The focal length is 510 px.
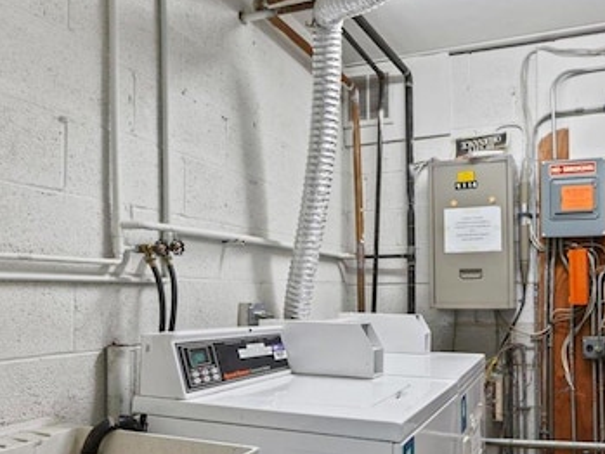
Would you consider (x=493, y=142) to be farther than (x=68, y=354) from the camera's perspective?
Yes

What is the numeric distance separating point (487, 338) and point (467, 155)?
3.46 ft

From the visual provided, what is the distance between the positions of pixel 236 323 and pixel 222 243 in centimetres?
33

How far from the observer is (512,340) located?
2593mm

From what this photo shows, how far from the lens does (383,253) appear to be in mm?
3034

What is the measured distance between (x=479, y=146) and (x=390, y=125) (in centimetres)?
57

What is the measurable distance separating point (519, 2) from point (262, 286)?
1.87 metres

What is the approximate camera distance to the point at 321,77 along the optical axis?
213 centimetres

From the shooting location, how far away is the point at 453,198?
8.75ft

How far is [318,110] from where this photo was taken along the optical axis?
2.12 m

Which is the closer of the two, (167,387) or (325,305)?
(167,387)

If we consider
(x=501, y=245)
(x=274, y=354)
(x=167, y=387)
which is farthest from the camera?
(x=501, y=245)

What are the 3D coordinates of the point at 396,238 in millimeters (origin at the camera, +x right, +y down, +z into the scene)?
(576, 69, 3015)

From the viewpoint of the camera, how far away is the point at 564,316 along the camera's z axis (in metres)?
2.46

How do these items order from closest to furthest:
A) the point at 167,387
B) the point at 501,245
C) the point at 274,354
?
the point at 167,387 → the point at 274,354 → the point at 501,245

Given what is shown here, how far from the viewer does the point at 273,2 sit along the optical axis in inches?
90.3

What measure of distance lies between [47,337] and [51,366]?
3.1 inches

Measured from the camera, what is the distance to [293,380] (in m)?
1.69

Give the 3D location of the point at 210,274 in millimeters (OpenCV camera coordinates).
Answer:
(-338, 192, 2059)

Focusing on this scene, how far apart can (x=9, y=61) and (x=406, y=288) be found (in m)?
2.11

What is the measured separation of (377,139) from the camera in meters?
3.12

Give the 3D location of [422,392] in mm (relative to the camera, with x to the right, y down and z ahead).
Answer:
(343, 474, 1374)

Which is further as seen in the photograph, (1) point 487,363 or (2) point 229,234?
(1) point 487,363
